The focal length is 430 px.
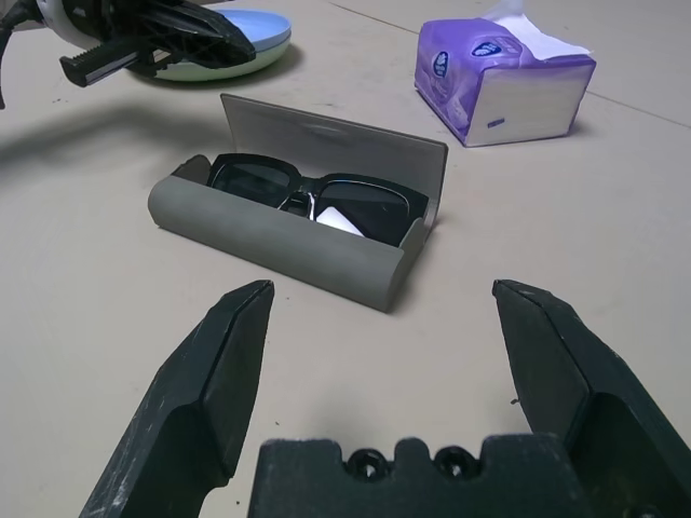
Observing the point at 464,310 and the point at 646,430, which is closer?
the point at 646,430

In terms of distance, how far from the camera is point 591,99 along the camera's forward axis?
0.406 meters

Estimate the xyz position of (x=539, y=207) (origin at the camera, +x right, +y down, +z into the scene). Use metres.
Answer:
(0.127, -0.032, 0.273)

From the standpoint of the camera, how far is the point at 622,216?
0.267 m

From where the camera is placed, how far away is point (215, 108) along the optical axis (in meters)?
0.380

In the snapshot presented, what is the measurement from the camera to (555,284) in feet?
0.728

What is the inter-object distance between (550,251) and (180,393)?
0.223m

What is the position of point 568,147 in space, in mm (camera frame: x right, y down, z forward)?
(179, -87, 335)

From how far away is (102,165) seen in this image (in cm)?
30.3

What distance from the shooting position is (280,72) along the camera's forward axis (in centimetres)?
44.7

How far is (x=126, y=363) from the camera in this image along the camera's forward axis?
0.181 meters

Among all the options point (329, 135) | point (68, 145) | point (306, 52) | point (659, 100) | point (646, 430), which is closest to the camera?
point (646, 430)

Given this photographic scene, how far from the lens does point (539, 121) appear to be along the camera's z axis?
1.085ft

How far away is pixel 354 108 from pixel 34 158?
256 mm

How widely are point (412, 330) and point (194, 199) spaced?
0.138 metres

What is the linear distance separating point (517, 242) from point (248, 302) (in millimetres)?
191

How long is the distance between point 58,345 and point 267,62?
0.346 m

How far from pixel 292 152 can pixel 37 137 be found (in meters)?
0.217

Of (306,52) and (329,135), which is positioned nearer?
(329,135)

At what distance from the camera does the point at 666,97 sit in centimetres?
40.9

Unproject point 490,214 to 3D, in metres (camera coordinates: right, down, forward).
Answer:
(0.094, -0.027, 0.268)

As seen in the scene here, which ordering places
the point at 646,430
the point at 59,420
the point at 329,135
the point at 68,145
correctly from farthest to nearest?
the point at 68,145 > the point at 329,135 > the point at 59,420 > the point at 646,430
